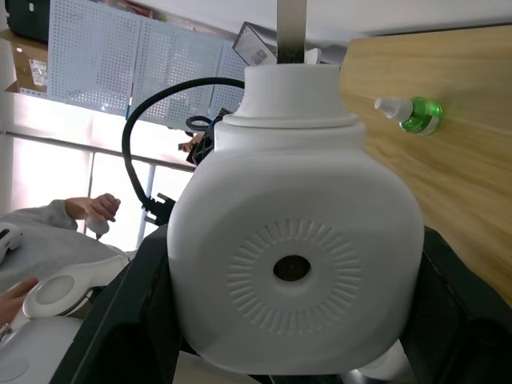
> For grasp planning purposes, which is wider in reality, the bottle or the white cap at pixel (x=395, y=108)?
the bottle
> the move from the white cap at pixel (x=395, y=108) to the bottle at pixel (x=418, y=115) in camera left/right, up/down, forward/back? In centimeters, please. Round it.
3 cm right, 1 cm down, 1 cm forward
